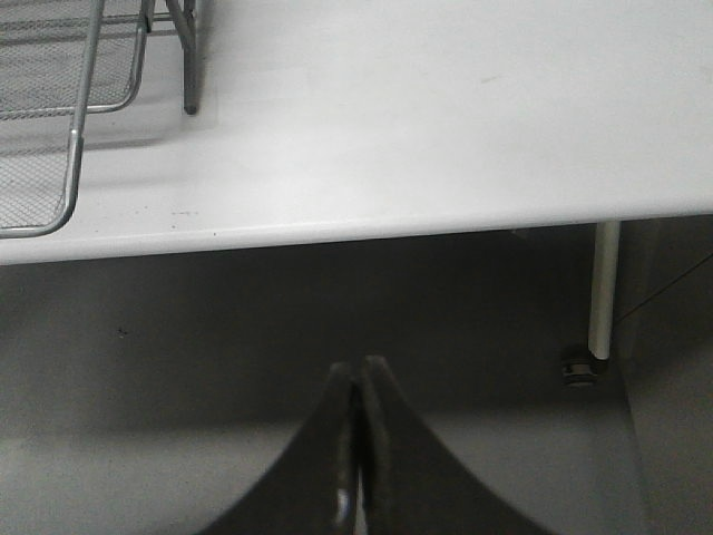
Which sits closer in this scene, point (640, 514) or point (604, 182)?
point (604, 182)

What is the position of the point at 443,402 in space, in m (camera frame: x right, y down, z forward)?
(0.179, 0.292, 1.082)

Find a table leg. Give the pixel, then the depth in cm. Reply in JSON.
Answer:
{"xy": [603, 290], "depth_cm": 89.0}

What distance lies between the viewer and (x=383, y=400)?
0.092 metres

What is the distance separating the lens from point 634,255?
2.826ft

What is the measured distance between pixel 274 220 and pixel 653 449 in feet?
2.736

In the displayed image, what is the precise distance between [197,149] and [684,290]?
62.6 centimetres

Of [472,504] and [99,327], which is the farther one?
[99,327]

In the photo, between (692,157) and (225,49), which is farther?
(225,49)

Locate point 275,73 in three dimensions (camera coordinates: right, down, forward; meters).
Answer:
(-0.065, -0.153, 0.465)

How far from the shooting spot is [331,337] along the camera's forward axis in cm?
114.5

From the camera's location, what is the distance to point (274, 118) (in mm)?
447

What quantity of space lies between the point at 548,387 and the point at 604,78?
2.517 feet

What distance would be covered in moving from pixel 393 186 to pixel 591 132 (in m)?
0.159

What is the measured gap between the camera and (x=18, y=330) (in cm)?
120.5

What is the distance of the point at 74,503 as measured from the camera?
106.0 cm

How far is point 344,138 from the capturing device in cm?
43.6

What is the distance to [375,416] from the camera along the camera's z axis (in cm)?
8.8
